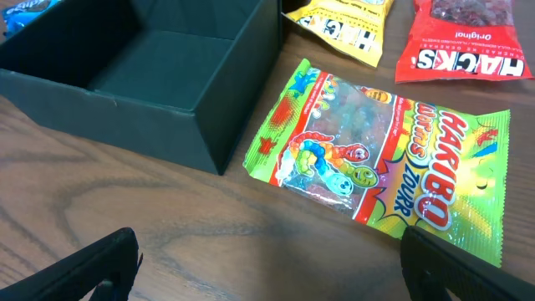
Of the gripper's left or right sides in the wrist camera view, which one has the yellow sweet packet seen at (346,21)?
right
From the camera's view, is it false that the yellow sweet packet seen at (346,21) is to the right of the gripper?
no
